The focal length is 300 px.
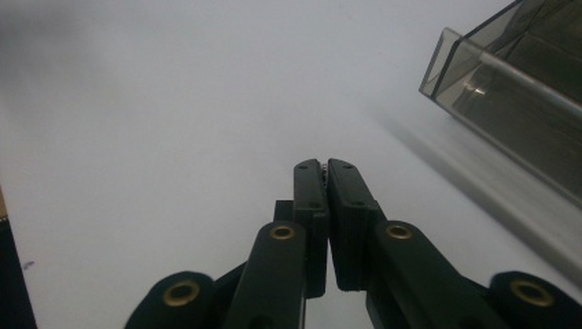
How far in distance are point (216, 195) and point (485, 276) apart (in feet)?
0.496

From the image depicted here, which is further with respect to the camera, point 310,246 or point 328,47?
point 328,47

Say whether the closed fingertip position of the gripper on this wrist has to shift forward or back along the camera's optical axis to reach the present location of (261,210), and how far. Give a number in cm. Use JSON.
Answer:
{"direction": "forward", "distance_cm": 6.0}

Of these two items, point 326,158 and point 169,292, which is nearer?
point 169,292

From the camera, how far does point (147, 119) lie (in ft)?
0.694

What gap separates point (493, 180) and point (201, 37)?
0.813 feet

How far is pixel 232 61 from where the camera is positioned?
243 millimetres

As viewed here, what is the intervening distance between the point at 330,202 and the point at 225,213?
0.315 feet

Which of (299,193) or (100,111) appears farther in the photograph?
(100,111)

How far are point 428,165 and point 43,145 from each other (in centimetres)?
25.6

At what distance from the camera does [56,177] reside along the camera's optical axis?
7.41 inches

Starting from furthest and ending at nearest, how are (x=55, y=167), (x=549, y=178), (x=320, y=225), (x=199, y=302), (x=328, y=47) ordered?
1. (x=328, y=47)
2. (x=55, y=167)
3. (x=549, y=178)
4. (x=320, y=225)
5. (x=199, y=302)

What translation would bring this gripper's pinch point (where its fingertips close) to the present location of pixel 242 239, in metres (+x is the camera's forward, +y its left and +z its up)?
(0.052, 0.035, -0.035)

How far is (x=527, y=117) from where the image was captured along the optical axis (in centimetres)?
9.5

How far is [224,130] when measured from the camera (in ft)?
0.670

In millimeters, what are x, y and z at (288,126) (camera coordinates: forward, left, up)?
(205, 1, 26)

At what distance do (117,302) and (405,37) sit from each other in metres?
0.277

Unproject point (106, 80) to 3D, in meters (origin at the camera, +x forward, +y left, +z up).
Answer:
(0.235, 0.146, 0.067)

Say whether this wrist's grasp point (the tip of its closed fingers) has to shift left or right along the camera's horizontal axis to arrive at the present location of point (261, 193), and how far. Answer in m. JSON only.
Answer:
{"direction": "left", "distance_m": 0.026}

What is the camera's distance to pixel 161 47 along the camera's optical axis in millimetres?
254

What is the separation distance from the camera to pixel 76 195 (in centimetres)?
18.1

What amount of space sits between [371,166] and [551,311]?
13.9cm

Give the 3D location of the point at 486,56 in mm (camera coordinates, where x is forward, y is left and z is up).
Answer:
(95, -63, 34)

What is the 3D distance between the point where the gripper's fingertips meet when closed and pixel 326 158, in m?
0.080

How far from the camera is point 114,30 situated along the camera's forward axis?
268 millimetres

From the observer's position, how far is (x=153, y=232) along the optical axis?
167 mm

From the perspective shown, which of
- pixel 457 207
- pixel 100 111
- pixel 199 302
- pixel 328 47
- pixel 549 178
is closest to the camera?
pixel 199 302
